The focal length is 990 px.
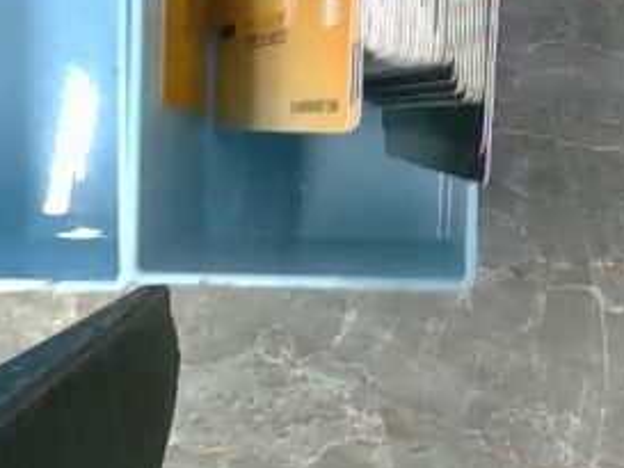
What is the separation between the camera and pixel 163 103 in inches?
8.96

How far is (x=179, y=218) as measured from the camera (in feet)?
0.81

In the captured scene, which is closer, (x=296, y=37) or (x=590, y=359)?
(x=296, y=37)

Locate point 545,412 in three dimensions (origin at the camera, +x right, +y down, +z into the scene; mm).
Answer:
(69, 52, 284)

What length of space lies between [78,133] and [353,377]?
104 mm

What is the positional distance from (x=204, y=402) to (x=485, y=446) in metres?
0.08

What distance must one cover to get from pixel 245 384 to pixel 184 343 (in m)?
0.02

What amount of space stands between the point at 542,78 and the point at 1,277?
15.0 cm

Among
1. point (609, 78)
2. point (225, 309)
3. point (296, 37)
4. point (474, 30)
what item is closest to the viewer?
point (474, 30)

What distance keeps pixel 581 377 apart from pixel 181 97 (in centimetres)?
13.8

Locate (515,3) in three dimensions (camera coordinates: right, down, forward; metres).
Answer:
(0.058, -0.065, 0.273)

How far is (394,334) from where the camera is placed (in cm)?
28.7

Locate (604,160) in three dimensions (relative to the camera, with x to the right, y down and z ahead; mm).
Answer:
(84, -21, 275)

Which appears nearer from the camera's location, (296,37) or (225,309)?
(296,37)

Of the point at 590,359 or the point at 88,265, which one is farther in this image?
the point at 590,359

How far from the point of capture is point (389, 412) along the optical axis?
290mm

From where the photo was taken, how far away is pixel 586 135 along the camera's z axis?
0.28 m

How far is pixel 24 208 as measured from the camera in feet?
0.95

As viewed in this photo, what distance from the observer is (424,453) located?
0.950 feet

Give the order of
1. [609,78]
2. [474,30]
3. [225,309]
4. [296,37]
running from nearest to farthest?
[474,30] → [296,37] → [609,78] → [225,309]

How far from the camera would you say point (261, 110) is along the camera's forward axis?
0.790 ft

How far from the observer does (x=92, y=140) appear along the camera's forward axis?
0.944 feet

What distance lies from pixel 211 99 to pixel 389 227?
61mm
